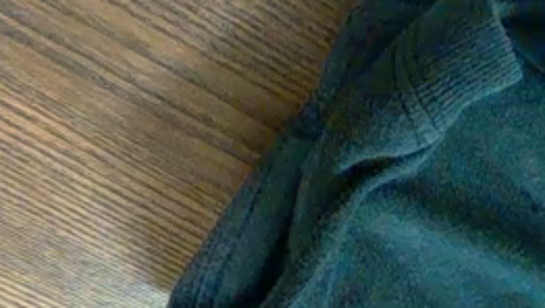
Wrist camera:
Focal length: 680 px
How far off is the point at <537, 198> from whoever took this picture? I need it in meters. Leave out the unit.
0.209
Is the point at <246, 23> more distant from the camera than 0.4 m? Answer yes or no.
No.
Along the viewing direction, how far away is the point at <464, 161>? I need it in meters. Leave out the unit.
0.198
Tell me how far into the scene the point at <333, 11> sits, measured from the camera. I need it in meters. Leave out the unit.
0.185
Compute the norm of the vector from the point at <333, 11> to the point at <464, 161>. I need it in meters. Leave out the unit.
0.056
If you stretched a string from the point at <537, 198> straight to the point at <485, 225>, how long would it be? I need it in meters. Leave out the unit.
0.019
how far past the point at <494, 55> is the point at <485, 225>, depth-wise
I need it in meters. Leave out the unit.
0.046
